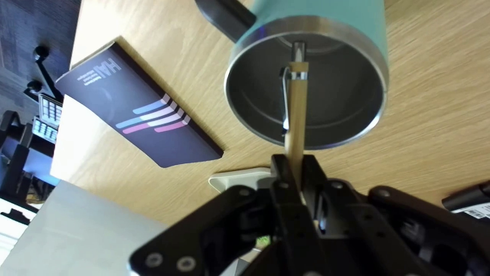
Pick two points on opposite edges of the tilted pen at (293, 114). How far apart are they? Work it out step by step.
True size ≈ 1.1 cm
Opposite edges: (285, 114), (305, 115)
Size in pixels = √((305 − 285)² + (115 − 114)²) = 20 px
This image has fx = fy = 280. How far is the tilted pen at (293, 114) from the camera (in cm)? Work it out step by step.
Depth = focal length × true size / size in pixels = 280 × 1.1 / 20 = 15.4 cm
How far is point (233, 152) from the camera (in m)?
0.435
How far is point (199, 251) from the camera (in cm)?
8.8
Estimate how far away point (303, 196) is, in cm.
15.9
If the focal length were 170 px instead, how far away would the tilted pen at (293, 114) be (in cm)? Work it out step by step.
Depth = focal length × true size / size in pixels = 170 × 1.1 / 20 = 9.4 cm
